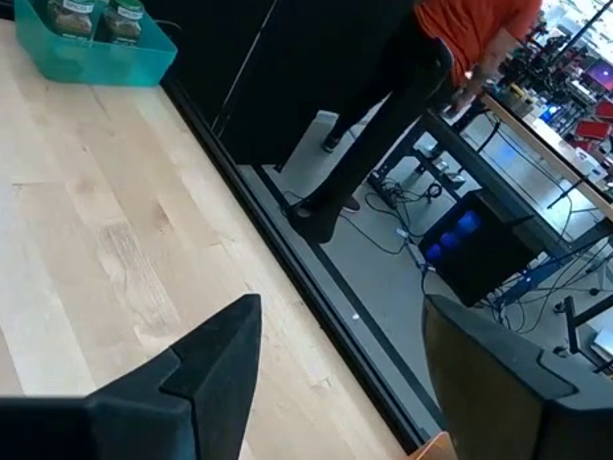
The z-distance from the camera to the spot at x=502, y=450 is 0.07 m.
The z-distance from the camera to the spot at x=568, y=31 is 2.89 m.
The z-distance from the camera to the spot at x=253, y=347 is 0.09 m.
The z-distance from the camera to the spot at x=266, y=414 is 0.40 m.
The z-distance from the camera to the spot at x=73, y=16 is 0.53 m.
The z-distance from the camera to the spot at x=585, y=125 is 2.53 m.
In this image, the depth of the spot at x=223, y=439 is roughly 0.07 m.
